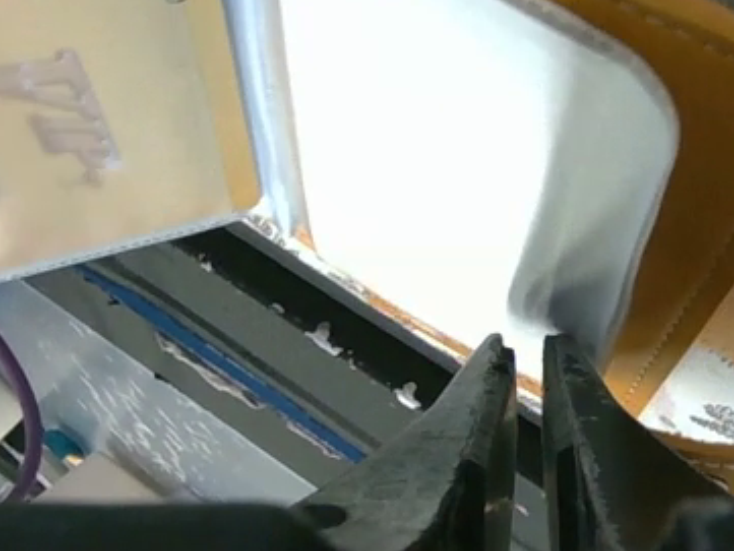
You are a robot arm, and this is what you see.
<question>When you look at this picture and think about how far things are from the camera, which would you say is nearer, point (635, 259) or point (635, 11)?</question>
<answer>point (635, 11)</answer>
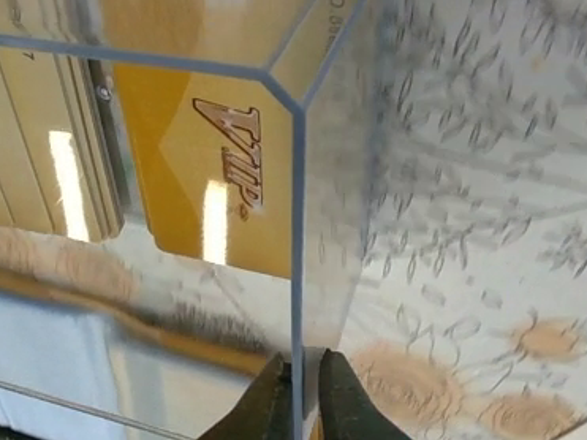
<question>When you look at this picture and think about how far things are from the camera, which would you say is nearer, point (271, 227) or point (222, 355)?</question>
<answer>point (271, 227)</answer>
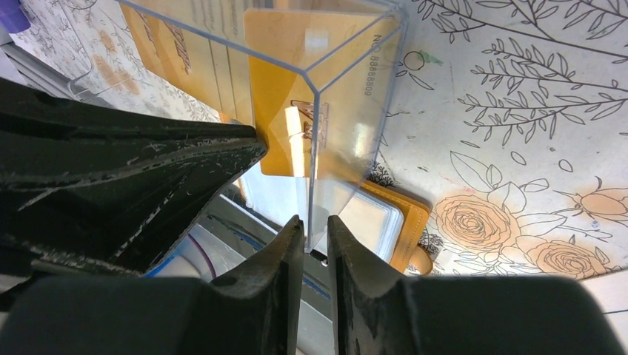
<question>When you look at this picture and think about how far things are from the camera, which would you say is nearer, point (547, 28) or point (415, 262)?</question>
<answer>point (547, 28)</answer>
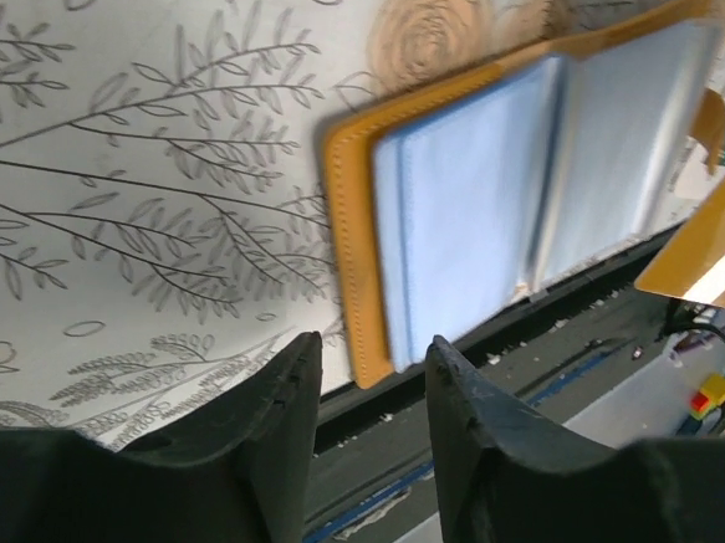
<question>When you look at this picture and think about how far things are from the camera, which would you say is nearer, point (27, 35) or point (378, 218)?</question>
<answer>point (27, 35)</answer>
